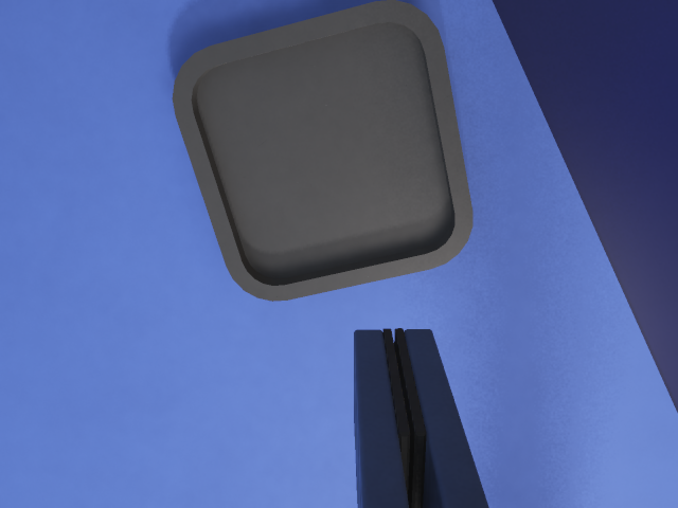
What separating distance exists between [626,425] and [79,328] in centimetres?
24.8

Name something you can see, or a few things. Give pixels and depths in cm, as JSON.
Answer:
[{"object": "tray", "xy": [327, 150], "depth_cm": 22.1}]

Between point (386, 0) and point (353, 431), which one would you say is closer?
point (386, 0)

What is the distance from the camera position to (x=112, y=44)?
212 millimetres

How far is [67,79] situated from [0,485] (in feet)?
0.66

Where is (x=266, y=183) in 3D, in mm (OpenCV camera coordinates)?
(-28, -27, 226)

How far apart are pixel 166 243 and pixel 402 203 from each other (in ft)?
0.32

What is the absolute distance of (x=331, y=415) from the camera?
0.27 m

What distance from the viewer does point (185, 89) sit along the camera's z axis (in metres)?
0.21

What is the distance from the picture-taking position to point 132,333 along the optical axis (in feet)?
0.83

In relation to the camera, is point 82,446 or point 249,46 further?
point 82,446

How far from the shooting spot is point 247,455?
275mm

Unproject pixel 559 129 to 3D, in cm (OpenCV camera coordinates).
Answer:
(8.4, -4.7, 22.1)

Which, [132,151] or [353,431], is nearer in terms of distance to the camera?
[132,151]

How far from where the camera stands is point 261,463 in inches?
10.87

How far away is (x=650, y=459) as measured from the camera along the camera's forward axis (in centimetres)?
27.0

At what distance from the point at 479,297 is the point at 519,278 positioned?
18 mm

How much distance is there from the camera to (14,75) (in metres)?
0.22
